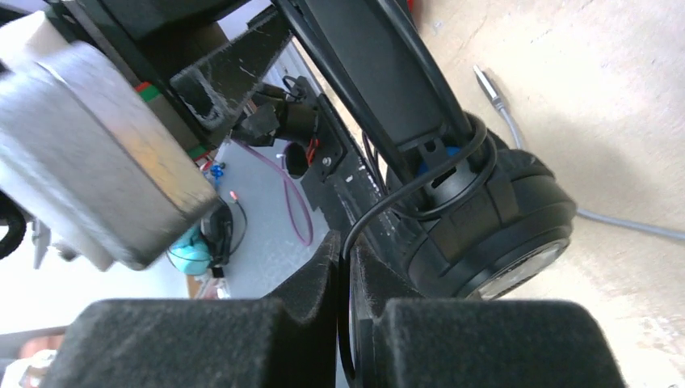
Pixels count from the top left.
Would the spot at column 535, row 204 be more than 200 millimetres from the camera in this shot?
(A) Yes (B) No
B
The spot at column 302, row 254 — depth?
(A) 1708 millimetres (B) 584 millimetres (C) 2922 millimetres (D) 999 millimetres
B
Find the depth of the spot at column 527, row 56.
(A) 512 millimetres (B) 204 millimetres (C) 323 millimetres (D) 128 millimetres
C
Which has the lower depth value, the spot at column 646, row 344 or the spot at column 569, row 87?
(A) the spot at column 569, row 87 (B) the spot at column 646, row 344
B
Which of the spot at column 216, row 237 or the spot at column 367, row 281 is the shorter distance from the camera?
(A) the spot at column 367, row 281 (B) the spot at column 216, row 237
A
Based on this photo, what's the distance between the spot at column 646, row 344 and the spot at column 535, row 204?
(A) 94 millimetres (B) 192 millimetres
B
